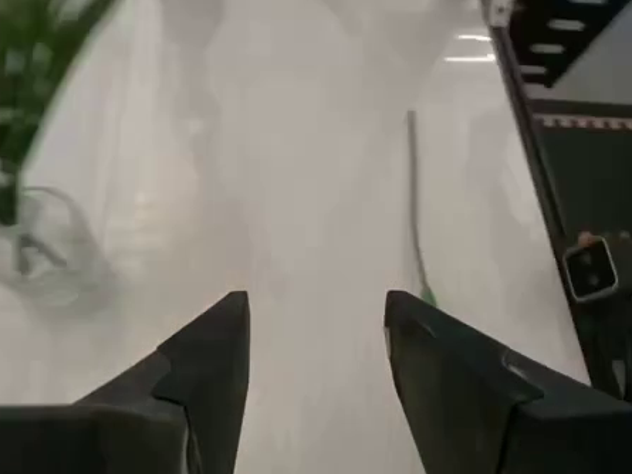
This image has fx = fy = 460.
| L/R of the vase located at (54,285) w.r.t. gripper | left |
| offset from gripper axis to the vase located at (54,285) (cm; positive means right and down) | -18.4, 10.5 |
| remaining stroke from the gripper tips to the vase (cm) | 22.7 |
